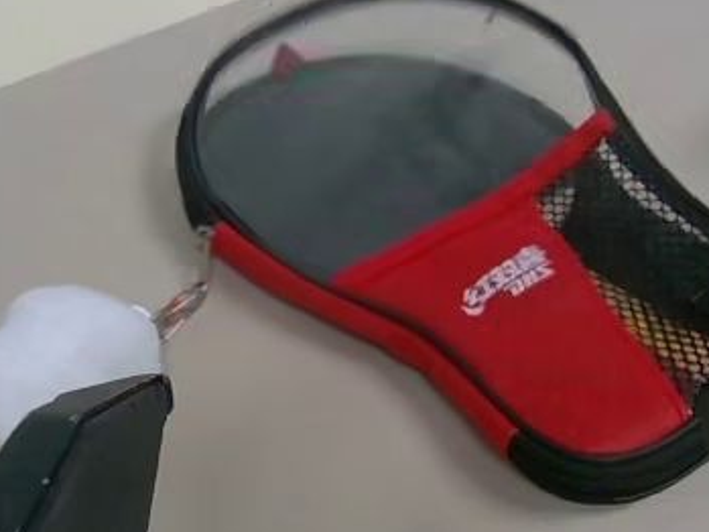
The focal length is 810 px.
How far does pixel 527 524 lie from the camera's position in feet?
0.754

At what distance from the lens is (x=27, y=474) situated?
2.67 inches

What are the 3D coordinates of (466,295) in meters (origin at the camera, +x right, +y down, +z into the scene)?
(0.038, 0.010, 0.276)

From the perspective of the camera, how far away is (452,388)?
25.4 centimetres

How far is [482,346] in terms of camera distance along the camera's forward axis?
0.260 m

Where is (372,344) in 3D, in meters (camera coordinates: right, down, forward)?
(0.006, 0.028, 0.281)

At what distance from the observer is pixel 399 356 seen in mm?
272

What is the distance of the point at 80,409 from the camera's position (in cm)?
7.9

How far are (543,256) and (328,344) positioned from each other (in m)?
0.084

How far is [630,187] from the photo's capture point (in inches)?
12.23

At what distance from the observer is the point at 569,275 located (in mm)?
284

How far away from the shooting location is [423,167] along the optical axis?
341mm

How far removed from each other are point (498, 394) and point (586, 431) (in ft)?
0.093

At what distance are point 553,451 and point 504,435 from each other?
16mm

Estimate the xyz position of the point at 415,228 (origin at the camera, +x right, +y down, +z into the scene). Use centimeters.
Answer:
(2.3, -1.4, 30.9)
